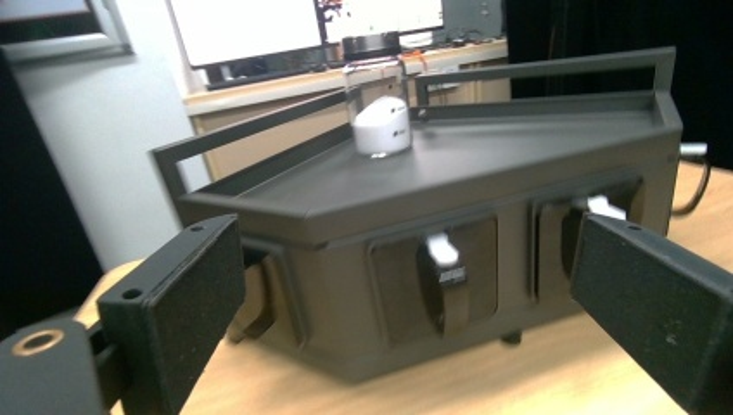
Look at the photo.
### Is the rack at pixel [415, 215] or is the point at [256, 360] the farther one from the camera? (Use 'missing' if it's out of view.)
the point at [256, 360]

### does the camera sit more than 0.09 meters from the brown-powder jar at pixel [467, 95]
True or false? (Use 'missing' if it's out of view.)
missing

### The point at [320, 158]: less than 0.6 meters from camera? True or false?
true

